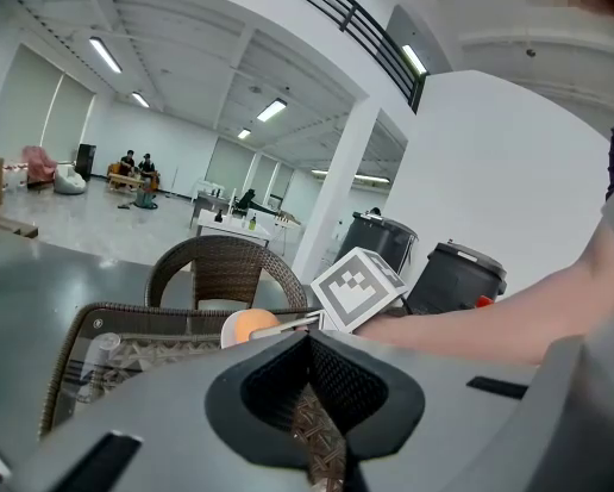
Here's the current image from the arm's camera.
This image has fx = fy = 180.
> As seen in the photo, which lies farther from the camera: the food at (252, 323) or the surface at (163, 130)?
The surface at (163, 130)
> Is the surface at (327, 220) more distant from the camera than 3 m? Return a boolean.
False
